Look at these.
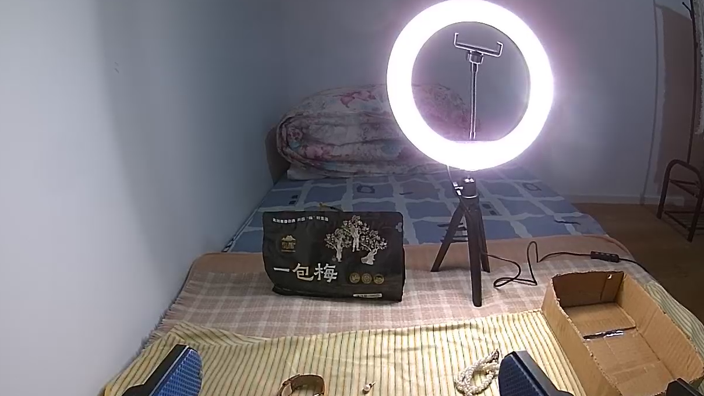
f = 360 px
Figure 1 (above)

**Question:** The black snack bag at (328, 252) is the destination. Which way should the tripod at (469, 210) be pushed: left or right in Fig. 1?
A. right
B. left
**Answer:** B. left

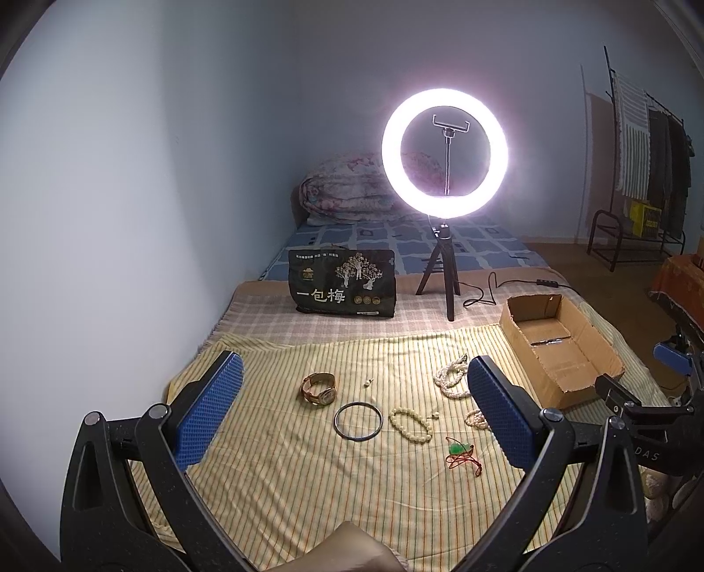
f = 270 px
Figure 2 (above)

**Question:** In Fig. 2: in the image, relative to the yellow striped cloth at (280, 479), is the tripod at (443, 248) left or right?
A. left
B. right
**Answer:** B. right

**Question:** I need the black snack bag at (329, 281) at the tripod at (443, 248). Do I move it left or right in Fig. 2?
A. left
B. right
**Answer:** B. right

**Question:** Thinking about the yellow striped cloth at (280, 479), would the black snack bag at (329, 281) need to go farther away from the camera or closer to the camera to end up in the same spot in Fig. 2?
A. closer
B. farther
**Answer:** A. closer

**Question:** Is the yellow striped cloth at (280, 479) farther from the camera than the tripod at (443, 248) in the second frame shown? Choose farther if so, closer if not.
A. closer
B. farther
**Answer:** A. closer

